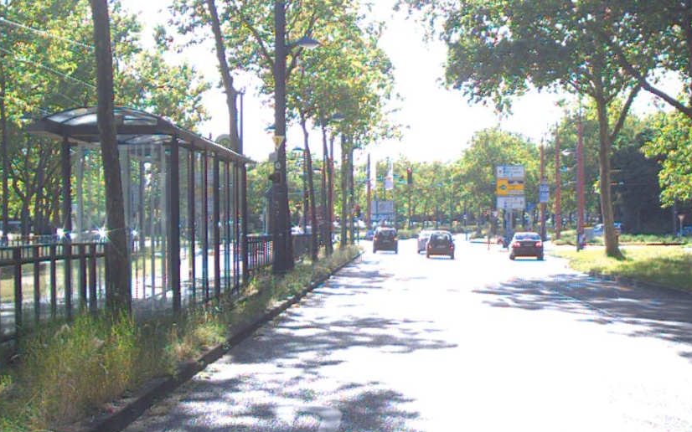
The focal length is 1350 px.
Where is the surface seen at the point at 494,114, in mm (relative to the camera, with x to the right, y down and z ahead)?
(7142, -4660, 64558)

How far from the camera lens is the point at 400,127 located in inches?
3074

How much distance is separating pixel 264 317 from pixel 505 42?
113ft

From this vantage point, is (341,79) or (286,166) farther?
(341,79)

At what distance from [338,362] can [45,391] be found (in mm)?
5513

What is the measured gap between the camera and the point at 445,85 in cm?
5709

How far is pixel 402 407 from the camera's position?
11501 millimetres

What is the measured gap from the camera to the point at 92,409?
9.87m

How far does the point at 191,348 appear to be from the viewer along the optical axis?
1447cm

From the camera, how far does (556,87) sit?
2530 inches

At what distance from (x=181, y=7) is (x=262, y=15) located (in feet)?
14.7

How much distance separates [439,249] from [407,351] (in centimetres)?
6076

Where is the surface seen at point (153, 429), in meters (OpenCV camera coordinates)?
(-1.44, 1.52, 10.21)

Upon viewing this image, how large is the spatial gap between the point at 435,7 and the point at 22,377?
50.5 metres

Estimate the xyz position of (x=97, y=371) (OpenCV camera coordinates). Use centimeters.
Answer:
(-190, 114, 1046)

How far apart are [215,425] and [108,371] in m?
0.99

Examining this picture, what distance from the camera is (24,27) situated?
51563mm

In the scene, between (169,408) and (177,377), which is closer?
(169,408)

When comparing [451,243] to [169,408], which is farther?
[451,243]

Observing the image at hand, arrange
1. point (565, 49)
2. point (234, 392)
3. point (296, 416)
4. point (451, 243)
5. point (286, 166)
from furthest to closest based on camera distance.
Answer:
point (451, 243) > point (565, 49) > point (286, 166) > point (234, 392) > point (296, 416)

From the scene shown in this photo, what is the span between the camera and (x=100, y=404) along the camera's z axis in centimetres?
1026

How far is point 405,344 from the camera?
1776 cm

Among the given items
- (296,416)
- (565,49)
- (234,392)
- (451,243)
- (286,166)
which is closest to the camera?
(296,416)
